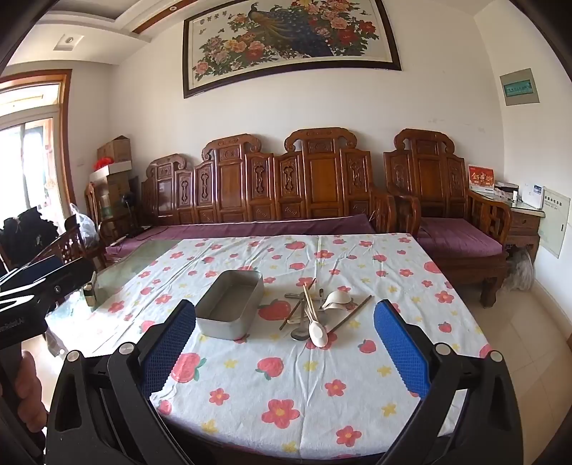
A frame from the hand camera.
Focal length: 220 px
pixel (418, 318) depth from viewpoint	41 centimetres.
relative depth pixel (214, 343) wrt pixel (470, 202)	-76 centimetres.
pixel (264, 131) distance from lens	153 centimetres.
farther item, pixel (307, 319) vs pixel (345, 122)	Pixel (345, 122).
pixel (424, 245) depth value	92 centimetres.
